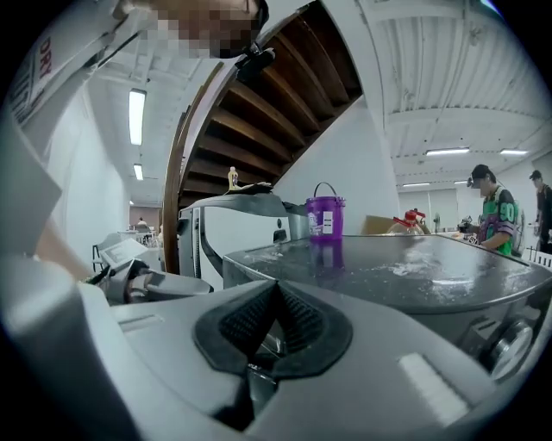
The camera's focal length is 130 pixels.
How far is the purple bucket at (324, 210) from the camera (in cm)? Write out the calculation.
True size: about 13.6 cm
Opposite edges: (307, 211), (341, 211)
Size in pixels = 341 - 307 = 34 px
Distance from the camera = focal length * true size / size in pixels = 130 * 13.6 / 34 = 52.0 cm
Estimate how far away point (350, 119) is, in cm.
130.0
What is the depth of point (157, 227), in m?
2.445
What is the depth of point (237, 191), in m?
0.694
